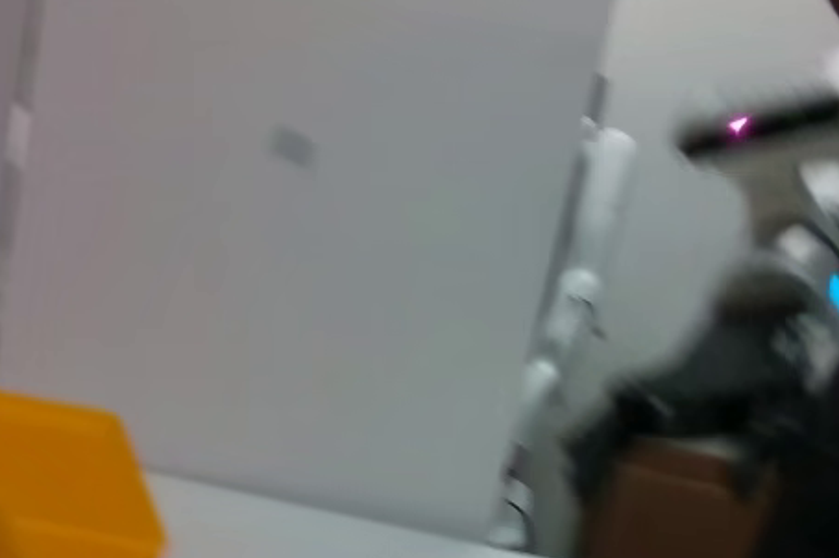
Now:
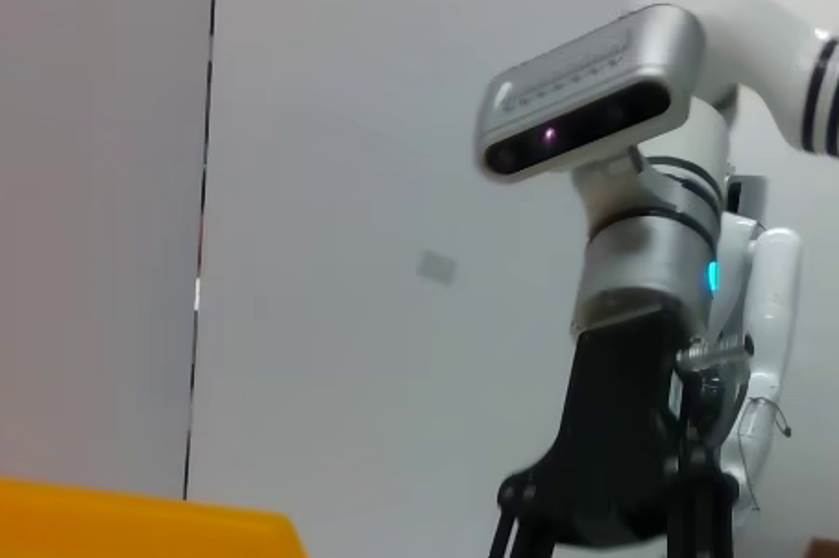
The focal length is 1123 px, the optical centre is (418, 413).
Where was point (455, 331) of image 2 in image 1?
[304, 217]
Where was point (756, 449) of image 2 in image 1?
[568, 347]
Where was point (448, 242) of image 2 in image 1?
[303, 119]
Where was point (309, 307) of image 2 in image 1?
[144, 173]
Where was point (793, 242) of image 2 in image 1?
[628, 147]
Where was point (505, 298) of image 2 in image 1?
[360, 187]
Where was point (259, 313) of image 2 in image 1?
[86, 173]
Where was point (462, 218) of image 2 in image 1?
[321, 94]
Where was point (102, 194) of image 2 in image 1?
out of view
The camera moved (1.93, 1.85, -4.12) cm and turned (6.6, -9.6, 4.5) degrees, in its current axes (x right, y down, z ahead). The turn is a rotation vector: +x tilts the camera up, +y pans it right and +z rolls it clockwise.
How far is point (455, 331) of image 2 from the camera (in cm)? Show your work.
Match in image 1: (304, 217)
Lens distortion: small
With the camera's turn undone = (304, 217) rotated by (-6.6, 9.6, -4.5) degrees = (483, 351)
Disparity in x = 483 - 455 = 28 px
Pixels from centre = 483 - 418 = 65 px
Depth = (focal length · move right - pixels from centre · move ahead) / disparity = (1123 · 1.93 - 65 · (-4.12)) / 28 = (2167.39 - (-267.8)) / 28 = 2435.19 / 28 = 87.0 cm
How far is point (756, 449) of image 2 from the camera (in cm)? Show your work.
Match in image 1: (568, 347)
Lens distortion: small
With the camera's turn undone = (568, 347) rotated by (-6.6, 9.6, -4.5) degrees = (765, 457)
Disparity in x = 765 - 756 = 9 px, too small to triangulate
Estimated depth ≈ 220.7 cm
